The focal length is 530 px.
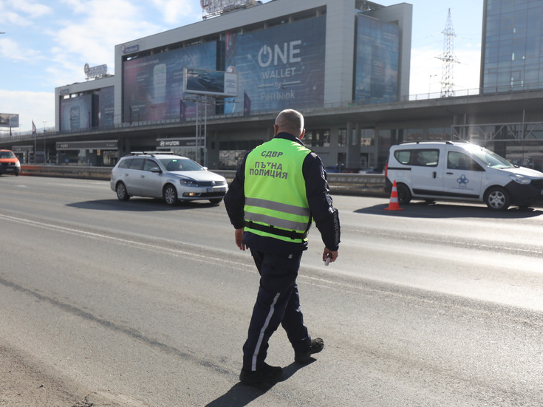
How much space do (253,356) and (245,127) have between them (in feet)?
219

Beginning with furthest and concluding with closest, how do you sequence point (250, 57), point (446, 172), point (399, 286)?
point (250, 57) > point (446, 172) > point (399, 286)

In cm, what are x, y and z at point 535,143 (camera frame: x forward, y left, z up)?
(4259, -2070, 469)

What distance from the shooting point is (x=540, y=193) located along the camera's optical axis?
46.1ft

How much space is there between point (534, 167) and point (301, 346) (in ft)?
142

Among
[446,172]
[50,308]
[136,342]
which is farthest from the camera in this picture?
[446,172]

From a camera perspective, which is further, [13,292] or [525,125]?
[525,125]

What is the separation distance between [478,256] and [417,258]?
3.16ft

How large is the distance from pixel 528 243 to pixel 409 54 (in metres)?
69.9

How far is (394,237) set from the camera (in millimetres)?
9990

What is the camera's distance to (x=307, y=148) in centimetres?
345

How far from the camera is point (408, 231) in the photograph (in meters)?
10.7

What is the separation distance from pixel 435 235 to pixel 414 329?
235 inches

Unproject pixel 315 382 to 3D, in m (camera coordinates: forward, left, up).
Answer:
(3.52, -0.29, -1.19)

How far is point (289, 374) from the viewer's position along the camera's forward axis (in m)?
3.65

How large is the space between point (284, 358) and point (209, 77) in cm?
5721

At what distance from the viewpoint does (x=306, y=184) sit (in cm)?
338

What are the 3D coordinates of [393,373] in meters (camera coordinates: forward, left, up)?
(3.67, -0.83, -1.17)

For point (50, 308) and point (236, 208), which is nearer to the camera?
point (236, 208)

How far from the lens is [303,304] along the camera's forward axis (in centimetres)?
530

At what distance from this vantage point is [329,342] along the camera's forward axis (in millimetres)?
4266

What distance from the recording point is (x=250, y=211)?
3630mm

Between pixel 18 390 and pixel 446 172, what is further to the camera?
pixel 446 172
